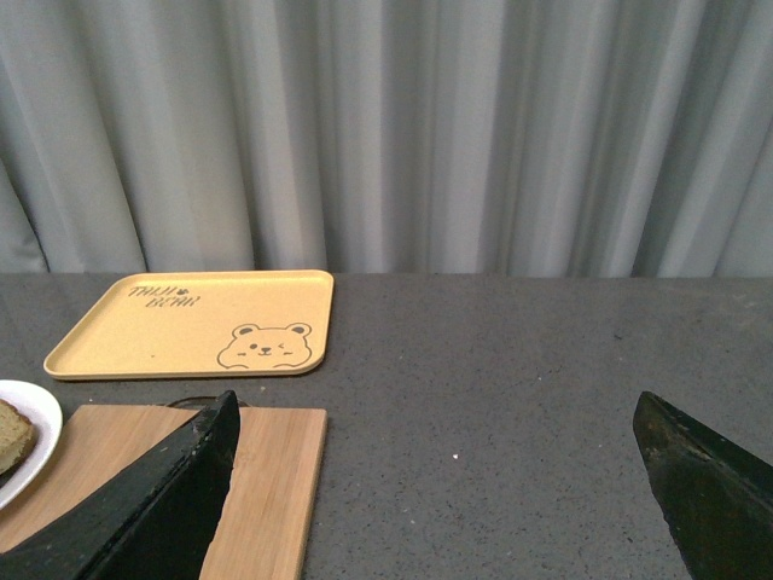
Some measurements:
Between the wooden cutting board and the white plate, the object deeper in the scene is the white plate.
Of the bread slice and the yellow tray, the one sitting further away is the yellow tray.
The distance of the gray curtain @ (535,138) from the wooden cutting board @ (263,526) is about 581mm.
